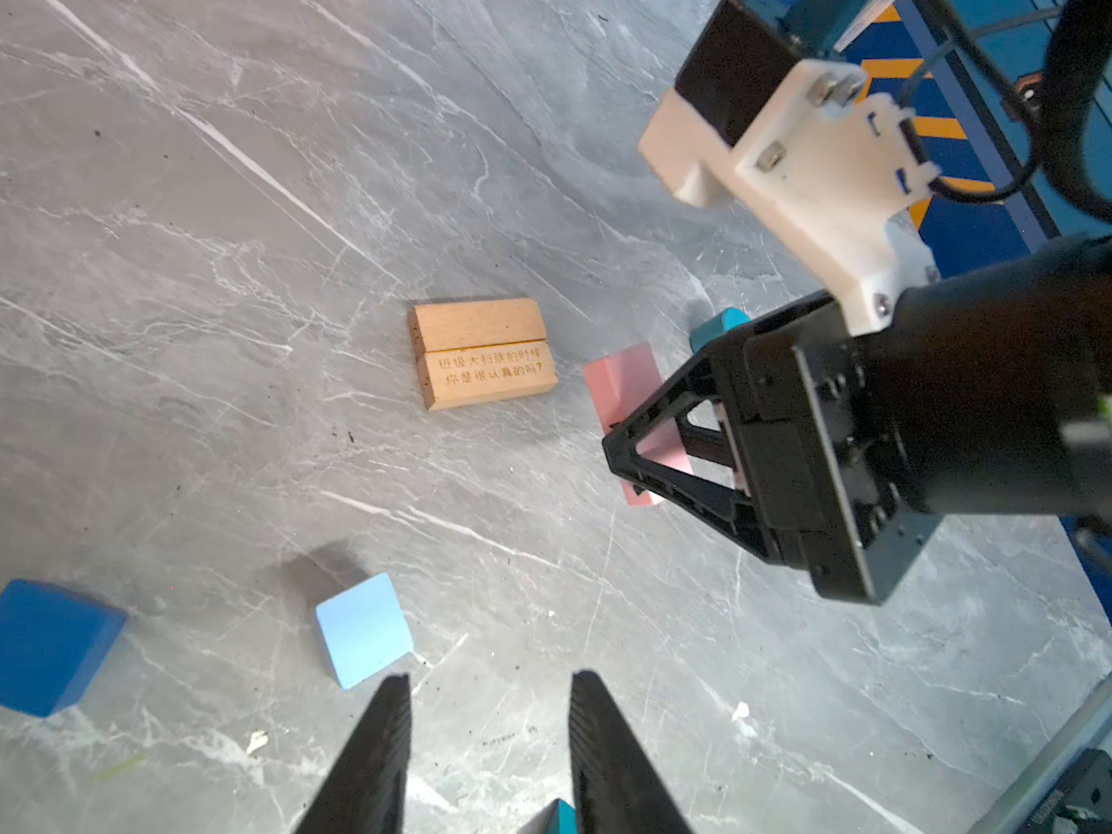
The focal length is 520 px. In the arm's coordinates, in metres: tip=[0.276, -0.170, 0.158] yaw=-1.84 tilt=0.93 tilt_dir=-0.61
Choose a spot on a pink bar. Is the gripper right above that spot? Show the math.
Pink bar: pixel (622, 377)
Spot straight below the gripper: (358, 672)
Offset right in the picture ~ 0.090 m
Offset up in the picture ~ 0.105 m
Picture right, in the arm's axes = (cos(yaw), sin(yaw)) = (cos(-1.84), sin(-1.84)) = (-0.266, -0.964)
Picture up, in the arm's axes = (-sin(yaw), cos(yaw)) = (0.964, -0.266)
Move = offset right * picture right + offset up * picture up = 0.090 * (-0.266, -0.964) + 0.105 * (0.964, -0.266) = (0.077, -0.115) m
Target = tip + move = (0.276, -0.170) + (0.077, -0.115) = (0.353, -0.285) m
Length of the move = sqrt(0.077**2 + (-0.115)**2) = 0.138 m
Lined up (within 0.02 m)? 0.138 >= 0.02, so no
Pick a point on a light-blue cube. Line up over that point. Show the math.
Light-blue cube: pixel (364, 625)
Spot straight below the gripper: (358, 672)
Offset right in the picture ~ 0.001 m
Offset up in the picture ~ 0.015 m
Picture right, in the arm's axes = (cos(yaw), sin(yaw)) = (cos(-1.84), sin(-1.84)) = (-0.266, -0.964)
Picture up, in the arm's axes = (-sin(yaw), cos(yaw)) = (0.964, -0.266)
Move = offset right * picture right + offset up * picture up = 0.001 * (-0.266, -0.964) + 0.015 * (0.964, -0.266) = (0.014, -0.005) m
Target = tip + move = (0.276, -0.170) + (0.014, -0.005) = (0.290, -0.175) m
Length of the move = sqrt(0.014**2 + (-0.005)**2) = 0.015 m
Lined up to begin with (within 0.02 m)? 0.015 < 0.02, so yes
